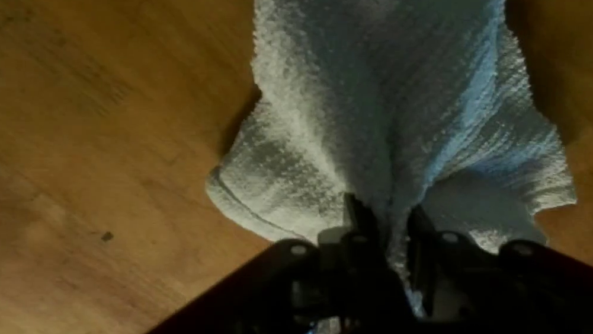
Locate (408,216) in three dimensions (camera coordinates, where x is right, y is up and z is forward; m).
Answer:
(0.038, -0.017, 0.147)

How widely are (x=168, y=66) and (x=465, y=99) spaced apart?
0.137m

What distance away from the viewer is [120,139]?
0.222m

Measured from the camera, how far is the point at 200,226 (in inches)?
9.55

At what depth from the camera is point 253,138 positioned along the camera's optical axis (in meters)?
0.204

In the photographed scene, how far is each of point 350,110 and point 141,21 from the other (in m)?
0.113

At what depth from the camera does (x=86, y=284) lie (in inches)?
9.82

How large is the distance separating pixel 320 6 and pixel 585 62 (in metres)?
0.154

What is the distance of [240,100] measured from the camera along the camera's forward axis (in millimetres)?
219

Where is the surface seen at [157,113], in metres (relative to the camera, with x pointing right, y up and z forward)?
(-0.069, 0.027, 0.218)

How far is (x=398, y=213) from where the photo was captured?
145mm

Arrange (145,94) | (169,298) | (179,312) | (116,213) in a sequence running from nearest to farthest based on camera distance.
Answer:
1. (179,312)
2. (145,94)
3. (116,213)
4. (169,298)

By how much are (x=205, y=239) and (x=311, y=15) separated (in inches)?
5.49

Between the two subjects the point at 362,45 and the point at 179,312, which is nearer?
the point at 179,312

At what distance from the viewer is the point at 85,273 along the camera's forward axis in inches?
9.72

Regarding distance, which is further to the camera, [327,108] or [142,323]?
[142,323]

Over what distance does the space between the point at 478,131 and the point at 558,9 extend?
0.263 ft

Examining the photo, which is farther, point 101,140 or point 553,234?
point 553,234

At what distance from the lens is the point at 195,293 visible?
10.14 inches

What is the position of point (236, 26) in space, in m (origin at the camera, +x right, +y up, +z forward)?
(-0.029, 0.067, 0.206)

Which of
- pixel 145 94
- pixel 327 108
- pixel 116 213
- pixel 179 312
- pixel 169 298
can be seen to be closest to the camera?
pixel 179 312

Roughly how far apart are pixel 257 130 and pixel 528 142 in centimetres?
12.9

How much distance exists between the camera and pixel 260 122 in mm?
205
